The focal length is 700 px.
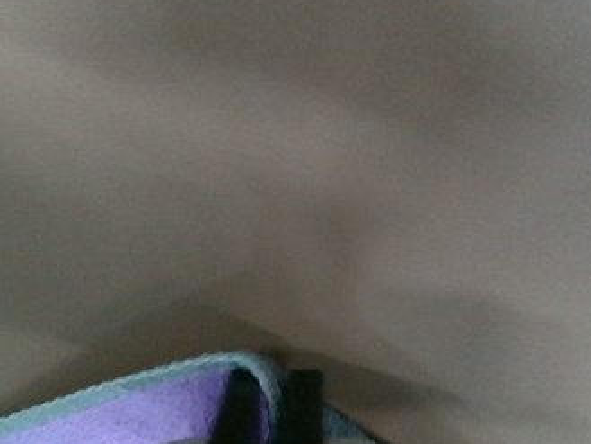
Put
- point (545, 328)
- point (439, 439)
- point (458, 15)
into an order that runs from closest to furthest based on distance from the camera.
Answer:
point (458, 15) → point (545, 328) → point (439, 439)

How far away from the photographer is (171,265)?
0.164 metres

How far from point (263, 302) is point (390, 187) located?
43 mm

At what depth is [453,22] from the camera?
0.125 meters

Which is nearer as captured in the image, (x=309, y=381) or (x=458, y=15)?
(x=458, y=15)

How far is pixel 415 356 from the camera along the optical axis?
163 mm

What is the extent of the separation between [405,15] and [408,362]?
0.264 feet

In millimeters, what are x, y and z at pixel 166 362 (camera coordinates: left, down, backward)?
(32, 35, -179)

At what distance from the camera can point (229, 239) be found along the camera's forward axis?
15.8cm

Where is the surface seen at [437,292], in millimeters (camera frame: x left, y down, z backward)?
(-31, 15, -154)

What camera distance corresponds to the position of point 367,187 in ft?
0.476

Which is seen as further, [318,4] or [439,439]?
[439,439]

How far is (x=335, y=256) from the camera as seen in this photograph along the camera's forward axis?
0.507ft

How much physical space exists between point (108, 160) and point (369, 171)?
2.26 inches

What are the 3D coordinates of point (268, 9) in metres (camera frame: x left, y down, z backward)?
(0.005, -0.041, -0.131)

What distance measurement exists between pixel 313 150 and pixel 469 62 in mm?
36

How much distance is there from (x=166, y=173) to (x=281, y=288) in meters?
0.037

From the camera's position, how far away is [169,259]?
164 mm

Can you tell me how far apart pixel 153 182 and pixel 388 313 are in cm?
6.0

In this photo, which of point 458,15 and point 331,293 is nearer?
point 458,15

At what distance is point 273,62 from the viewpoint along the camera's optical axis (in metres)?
0.136

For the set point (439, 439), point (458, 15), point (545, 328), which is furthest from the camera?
point (439, 439)

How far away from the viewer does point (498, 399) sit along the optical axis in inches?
6.49
